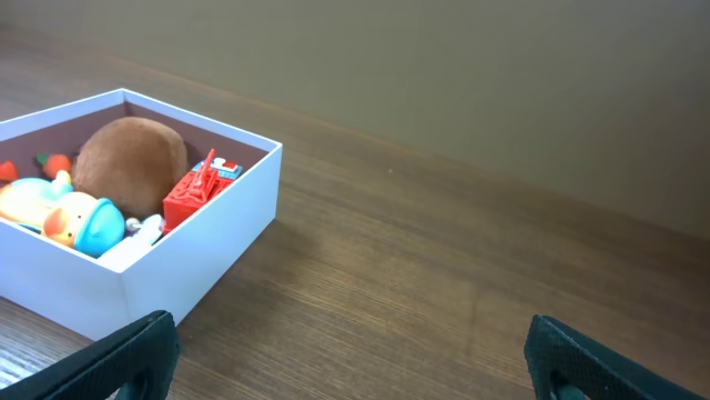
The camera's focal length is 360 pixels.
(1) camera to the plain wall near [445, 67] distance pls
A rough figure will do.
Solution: 551 mm.
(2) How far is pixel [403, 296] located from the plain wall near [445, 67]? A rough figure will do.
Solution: 373 mm.
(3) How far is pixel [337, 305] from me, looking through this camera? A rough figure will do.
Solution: 318 mm.
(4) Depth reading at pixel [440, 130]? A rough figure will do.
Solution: 601 mm.
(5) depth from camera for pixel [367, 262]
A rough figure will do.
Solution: 370 mm.
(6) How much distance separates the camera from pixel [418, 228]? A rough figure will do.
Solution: 437 mm.
